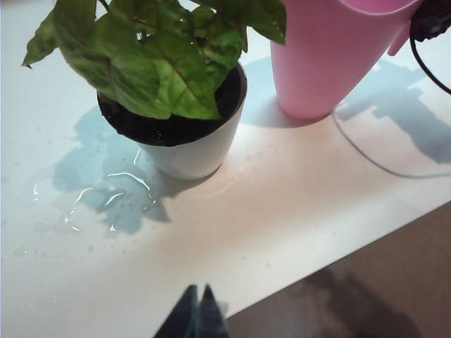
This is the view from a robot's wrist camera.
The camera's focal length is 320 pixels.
In this image, the plant at (191, 141) sits on the gripper's left.
Moving straight along its axis, the tool tip reaches the level of the plant at (191, 141) after 189 millimeters.
